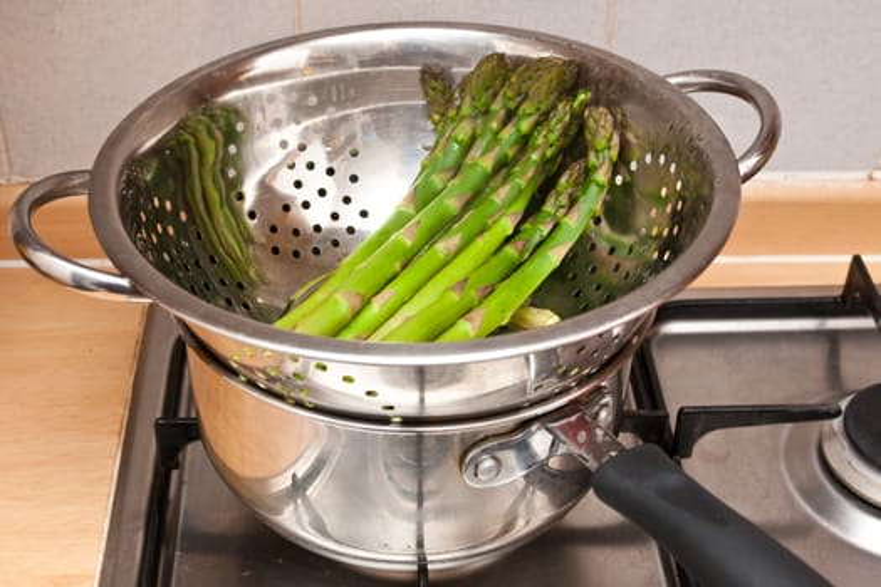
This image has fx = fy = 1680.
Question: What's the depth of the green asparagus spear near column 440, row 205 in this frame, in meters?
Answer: 0.700 meters.

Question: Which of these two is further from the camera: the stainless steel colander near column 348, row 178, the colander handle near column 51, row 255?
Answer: The stainless steel colander.

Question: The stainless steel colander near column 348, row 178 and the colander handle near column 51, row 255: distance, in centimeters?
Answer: 18.4 centimeters.

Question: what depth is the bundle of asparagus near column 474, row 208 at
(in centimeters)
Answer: 70.8 centimeters.

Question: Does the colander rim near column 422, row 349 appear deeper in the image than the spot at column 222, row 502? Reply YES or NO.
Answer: NO.

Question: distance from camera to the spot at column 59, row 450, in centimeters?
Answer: 71.5 centimeters.

